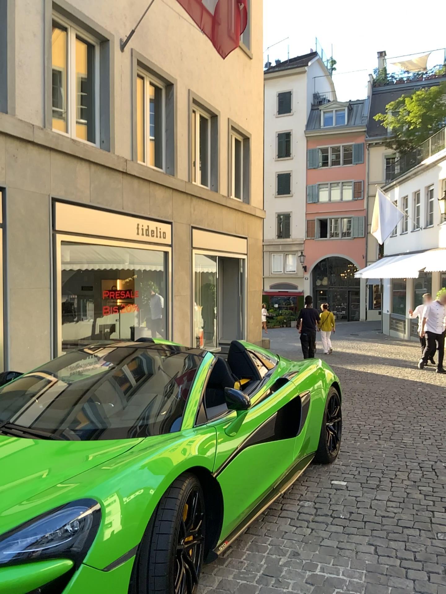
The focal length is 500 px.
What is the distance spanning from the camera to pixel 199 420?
2658 millimetres

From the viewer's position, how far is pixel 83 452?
217cm

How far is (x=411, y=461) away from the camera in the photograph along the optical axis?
4.44m

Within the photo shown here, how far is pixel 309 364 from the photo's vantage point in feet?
14.0

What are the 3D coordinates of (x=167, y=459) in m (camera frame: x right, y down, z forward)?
(-0.24, 0.73, 2.14)

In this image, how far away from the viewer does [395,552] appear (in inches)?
109

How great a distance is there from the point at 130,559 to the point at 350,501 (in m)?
2.13

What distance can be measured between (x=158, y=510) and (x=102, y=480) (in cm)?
28

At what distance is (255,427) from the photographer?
9.91ft

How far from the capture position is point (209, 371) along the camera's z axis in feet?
9.48

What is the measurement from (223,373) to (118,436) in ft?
2.53

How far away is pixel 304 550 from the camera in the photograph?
281 cm

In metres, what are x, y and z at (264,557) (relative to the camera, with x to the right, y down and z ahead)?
(0.24, 1.48, 2.74)

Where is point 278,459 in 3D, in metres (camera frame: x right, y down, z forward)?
(0.38, 1.12, 3.29)

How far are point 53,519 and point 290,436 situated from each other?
2.11 meters

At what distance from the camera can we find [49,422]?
2.48 m
